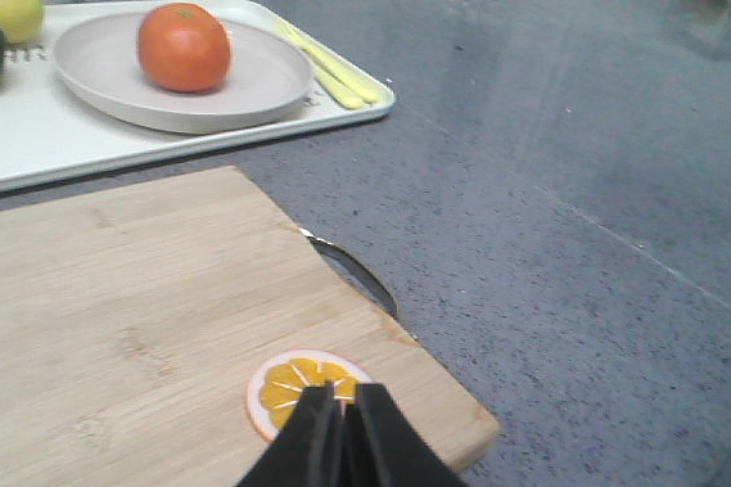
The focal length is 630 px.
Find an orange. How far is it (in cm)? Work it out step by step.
Pixel: (183, 45)
Opposite edges: (138, 47), (229, 47)
Apparent span = 229 - 138 = 91 px
Actual span ~ 6.7 cm
Depth = focal length * actual span / apparent span = 630 * 6.7 / 91 = 46.4 cm
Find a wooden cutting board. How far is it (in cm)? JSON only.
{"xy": [105, 321], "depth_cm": 29.2}
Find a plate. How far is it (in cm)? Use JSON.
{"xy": [269, 80], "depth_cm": 55.1}
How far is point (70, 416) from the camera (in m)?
0.251
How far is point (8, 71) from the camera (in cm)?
49.2
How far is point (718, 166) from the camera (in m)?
0.573
